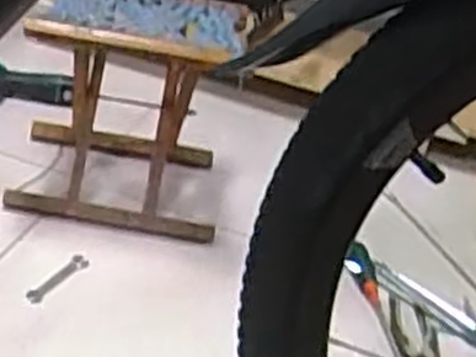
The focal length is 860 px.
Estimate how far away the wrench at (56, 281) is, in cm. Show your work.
Edge pixels: (28, 300), (86, 258)
Real size across the line of sight ≈ 9.3 cm
Size in the image = √((86 − 28)² + (300 − 258)²) = 72 px
Distance from the camera = focal length × real size ÷ size in the image = 860 × 9.3 ÷ 72 = 111.1 cm
